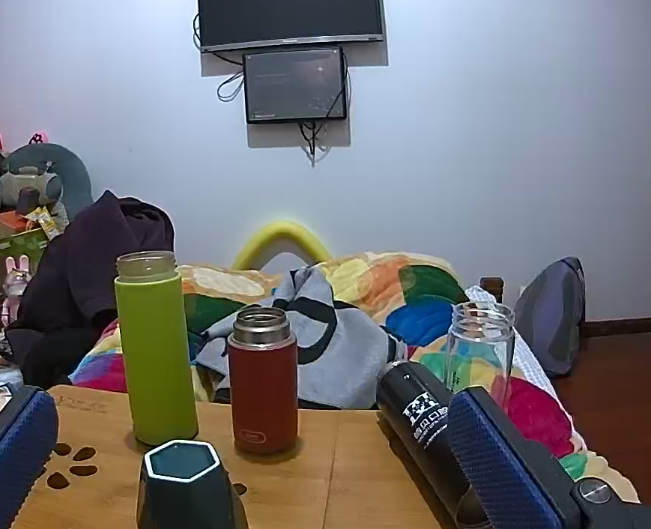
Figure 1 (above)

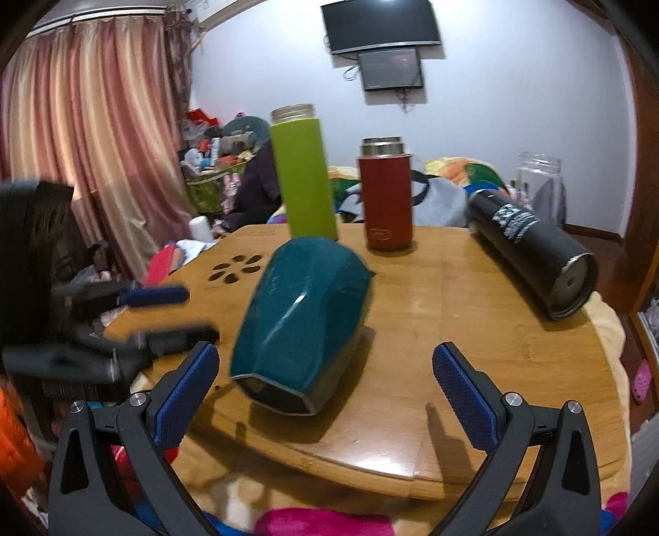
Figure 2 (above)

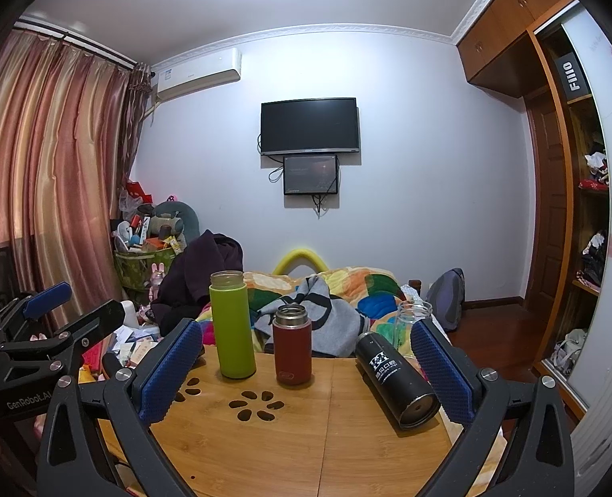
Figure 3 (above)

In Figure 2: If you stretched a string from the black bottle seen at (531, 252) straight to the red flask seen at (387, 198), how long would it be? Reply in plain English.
The black bottle seen at (531, 252) and the red flask seen at (387, 198) are 0.16 metres apart.
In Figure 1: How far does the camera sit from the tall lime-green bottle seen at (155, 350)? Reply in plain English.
Seen from the camera, the tall lime-green bottle seen at (155, 350) lies at a depth of 0.38 metres.
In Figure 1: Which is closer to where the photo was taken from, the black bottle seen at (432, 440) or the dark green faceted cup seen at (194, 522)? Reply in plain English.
For the black bottle seen at (432, 440) versus the dark green faceted cup seen at (194, 522), closer to the camera is the dark green faceted cup.
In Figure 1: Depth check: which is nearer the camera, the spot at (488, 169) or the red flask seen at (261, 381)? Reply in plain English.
In the comparison between the spot at (488, 169) and the red flask seen at (261, 381), the closer to the camera is the red flask seen at (261, 381).
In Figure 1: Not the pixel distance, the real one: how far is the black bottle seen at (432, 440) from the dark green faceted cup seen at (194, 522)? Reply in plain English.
The estimated distance from the dark green faceted cup seen at (194, 522) to the black bottle seen at (432, 440) is 0.19 metres.
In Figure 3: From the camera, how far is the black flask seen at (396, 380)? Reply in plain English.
The black flask seen at (396, 380) has a depth from the camera of 0.28 metres.
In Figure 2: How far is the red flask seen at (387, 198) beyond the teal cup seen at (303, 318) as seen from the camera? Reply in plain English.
The red flask seen at (387, 198) sits deeper in the scene than the teal cup seen at (303, 318), by 0.14 metres.
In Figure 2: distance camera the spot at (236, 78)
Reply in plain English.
Looking through the camera, the spot at (236, 78) is about 1.56 metres away.
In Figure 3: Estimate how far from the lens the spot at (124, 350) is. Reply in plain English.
The z-distance from the camera to the spot at (124, 350) is 0.67 metres.
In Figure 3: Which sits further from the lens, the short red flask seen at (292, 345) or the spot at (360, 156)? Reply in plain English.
Checking the spot at (360, 156) against the short red flask seen at (292, 345), the farther from the camera turns out to be the spot at (360, 156).
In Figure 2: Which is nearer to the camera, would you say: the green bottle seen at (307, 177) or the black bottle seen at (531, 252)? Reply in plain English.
Of the green bottle seen at (307, 177) and the black bottle seen at (531, 252), the lower depth value goes to the black bottle.
